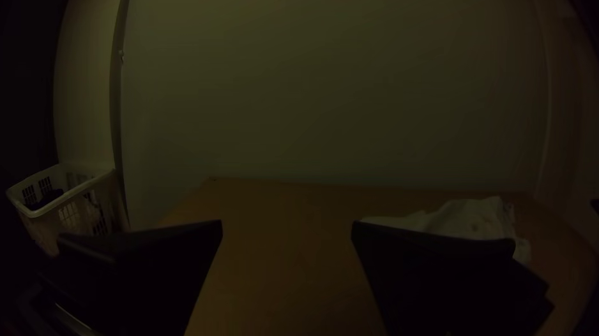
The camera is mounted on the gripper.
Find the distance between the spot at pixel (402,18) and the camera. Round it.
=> 45 centimeters
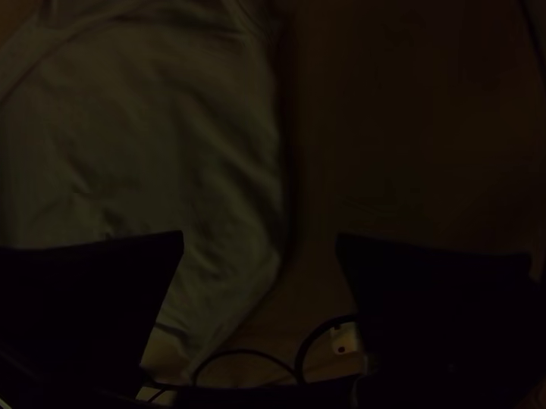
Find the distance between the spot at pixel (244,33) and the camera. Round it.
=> 16 centimeters
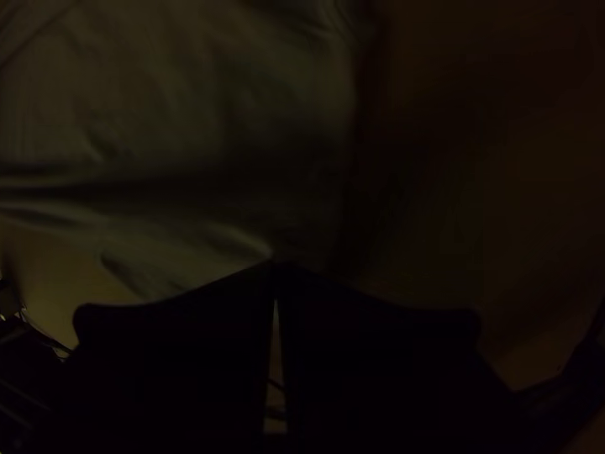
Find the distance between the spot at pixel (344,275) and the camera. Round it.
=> 20 centimeters
